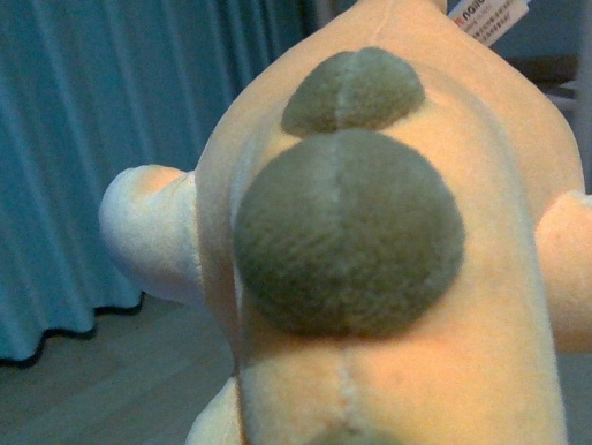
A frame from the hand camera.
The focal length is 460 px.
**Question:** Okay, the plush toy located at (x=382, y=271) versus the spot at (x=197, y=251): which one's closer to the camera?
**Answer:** the plush toy located at (x=382, y=271)

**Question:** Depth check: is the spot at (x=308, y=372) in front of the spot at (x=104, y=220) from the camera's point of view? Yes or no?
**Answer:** yes

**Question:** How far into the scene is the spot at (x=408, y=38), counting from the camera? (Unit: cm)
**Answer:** 12.2 cm

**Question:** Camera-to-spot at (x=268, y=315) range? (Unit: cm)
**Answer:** 6.1 cm

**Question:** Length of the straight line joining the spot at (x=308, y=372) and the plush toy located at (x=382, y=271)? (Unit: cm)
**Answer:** 1.7 cm

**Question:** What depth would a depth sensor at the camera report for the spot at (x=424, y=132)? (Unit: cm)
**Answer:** 6.6 cm

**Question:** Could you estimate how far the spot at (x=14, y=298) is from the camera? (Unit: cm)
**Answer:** 111.1 cm

